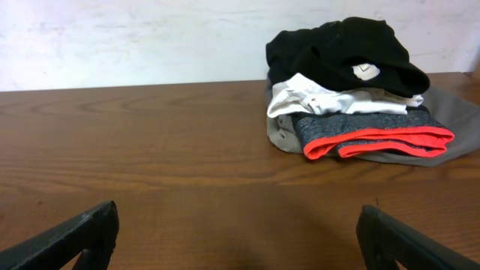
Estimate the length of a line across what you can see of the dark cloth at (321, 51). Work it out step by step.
True size ~ 23.0 cm
Edges: (266, 46), (409, 59)
Size in the image = sqrt((409 - 266)**2 + (59 - 46)**2) = 144 px
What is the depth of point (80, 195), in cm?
31.1
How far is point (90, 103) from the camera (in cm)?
53.4
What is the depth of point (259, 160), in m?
0.352
